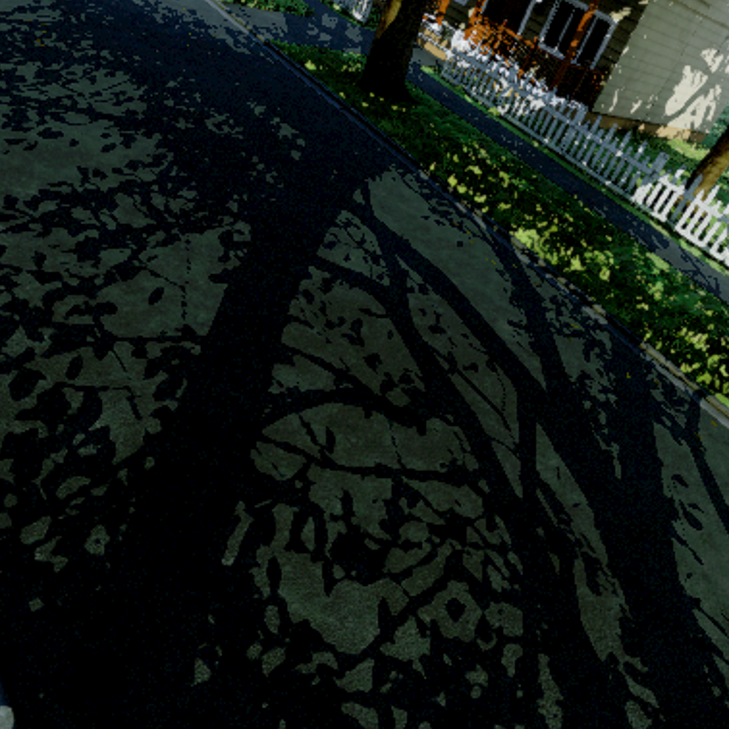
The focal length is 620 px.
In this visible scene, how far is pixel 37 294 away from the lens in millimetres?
4699

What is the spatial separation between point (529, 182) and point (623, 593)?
315 inches

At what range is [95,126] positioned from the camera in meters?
6.99

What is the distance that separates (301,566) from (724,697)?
2.80 m

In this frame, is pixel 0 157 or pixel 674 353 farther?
pixel 674 353

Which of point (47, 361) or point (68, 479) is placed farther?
point (47, 361)

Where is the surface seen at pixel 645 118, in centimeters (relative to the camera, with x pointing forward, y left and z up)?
(1719, -830, 726)

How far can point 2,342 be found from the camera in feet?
14.0

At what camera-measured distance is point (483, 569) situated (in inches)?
159

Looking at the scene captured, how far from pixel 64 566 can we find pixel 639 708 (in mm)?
3289

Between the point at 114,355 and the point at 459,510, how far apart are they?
2643 mm

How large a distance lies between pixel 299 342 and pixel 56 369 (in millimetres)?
1788

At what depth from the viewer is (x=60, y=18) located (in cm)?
923

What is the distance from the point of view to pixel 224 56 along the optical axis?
1047 centimetres

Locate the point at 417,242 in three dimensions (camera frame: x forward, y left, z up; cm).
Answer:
(743, -67, 150)

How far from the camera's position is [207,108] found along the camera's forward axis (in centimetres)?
844

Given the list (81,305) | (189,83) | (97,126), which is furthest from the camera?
(189,83)

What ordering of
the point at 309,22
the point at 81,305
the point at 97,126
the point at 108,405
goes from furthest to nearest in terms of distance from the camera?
the point at 309,22 → the point at 97,126 → the point at 81,305 → the point at 108,405

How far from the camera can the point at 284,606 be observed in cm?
346

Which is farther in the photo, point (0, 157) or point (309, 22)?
point (309, 22)

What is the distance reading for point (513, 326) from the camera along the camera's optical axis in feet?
21.7

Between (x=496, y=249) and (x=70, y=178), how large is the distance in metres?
5.00

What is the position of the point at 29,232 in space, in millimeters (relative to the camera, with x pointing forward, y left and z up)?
(5215, 2694, 1088)
